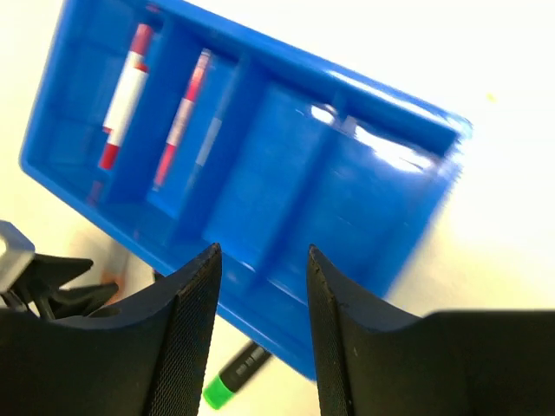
1. From the wrist camera view, how far is the blue tray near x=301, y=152 from the fingertips? A rough figure will do.
18 cm
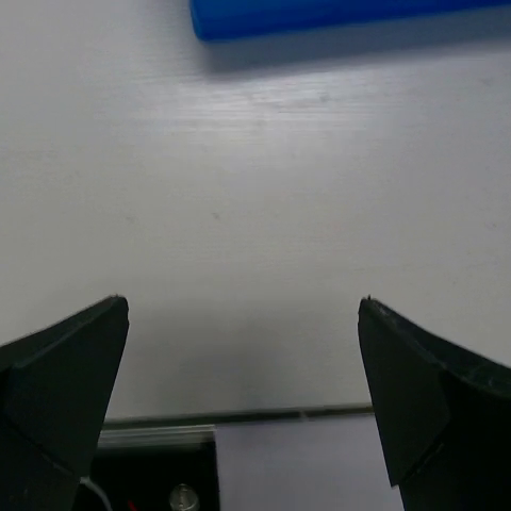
2. From the wrist camera view, how far is the blue tray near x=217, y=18 from the fingertips? A rough figure will do.
16 cm
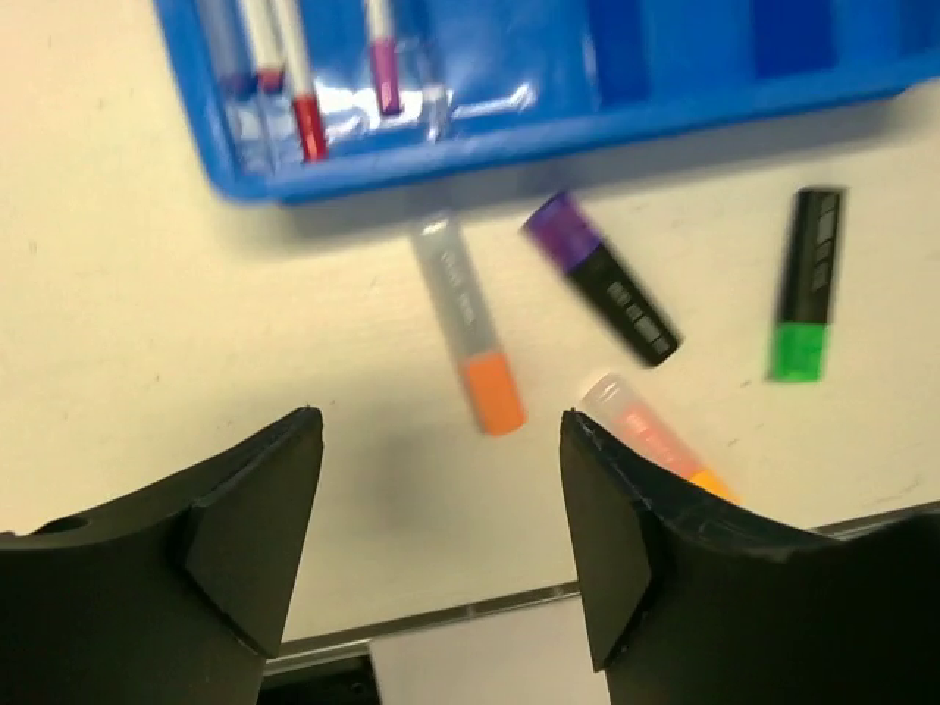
3. From the wrist camera view, how far is the blue tray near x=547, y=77 from the fingertips? A rough figure will do.
21 cm
